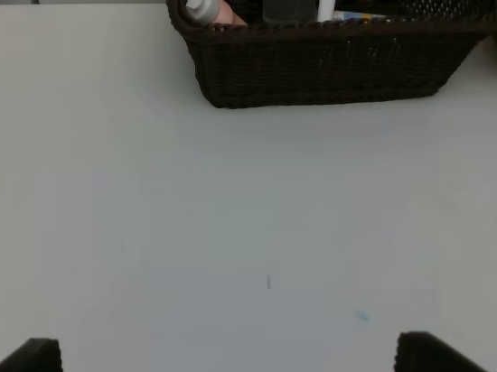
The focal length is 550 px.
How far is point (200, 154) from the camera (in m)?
0.505
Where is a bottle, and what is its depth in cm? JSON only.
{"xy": [210, 17], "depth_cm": 42.9}
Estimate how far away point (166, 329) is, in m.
0.401
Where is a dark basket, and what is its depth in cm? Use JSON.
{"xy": [399, 56], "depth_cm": 45.4}
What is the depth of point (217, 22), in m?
0.438
